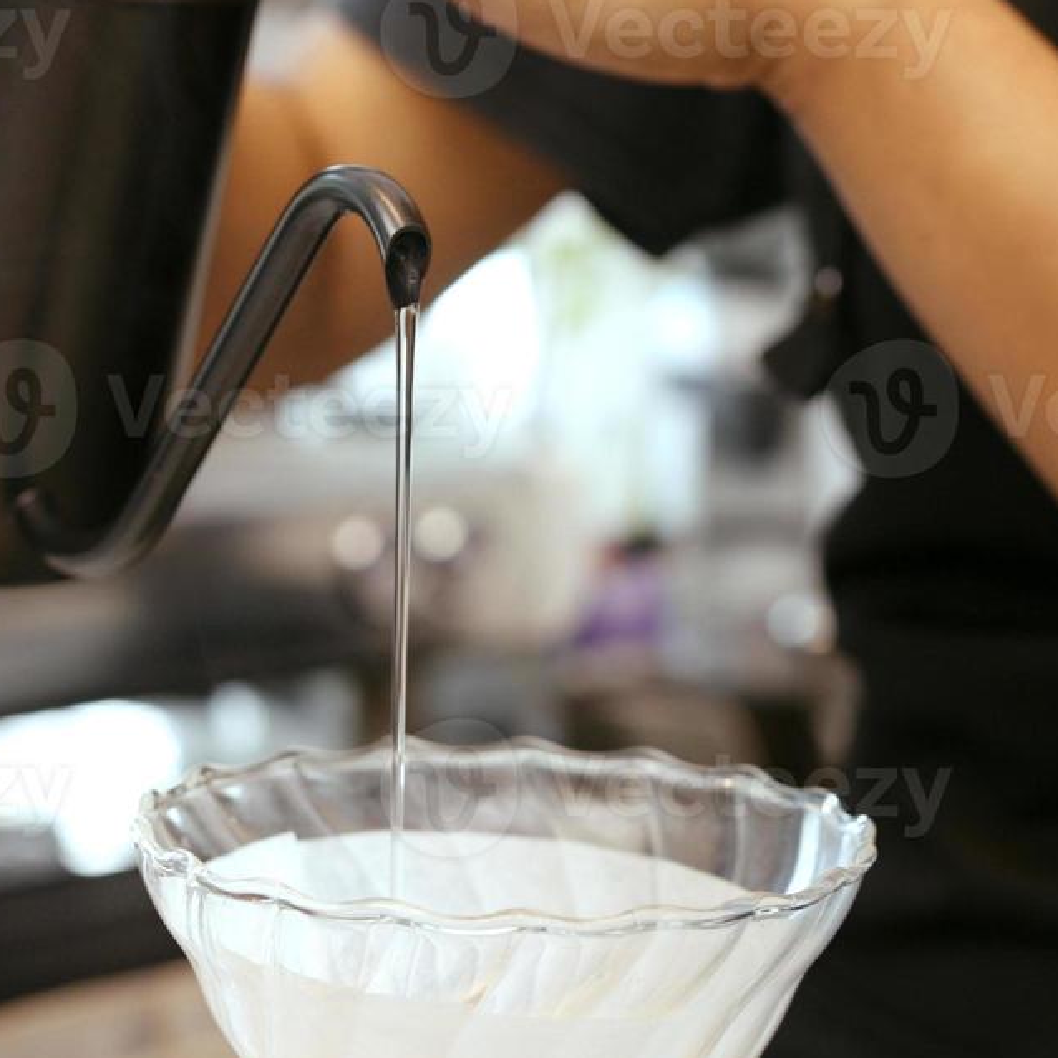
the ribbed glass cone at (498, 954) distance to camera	0.561 m.
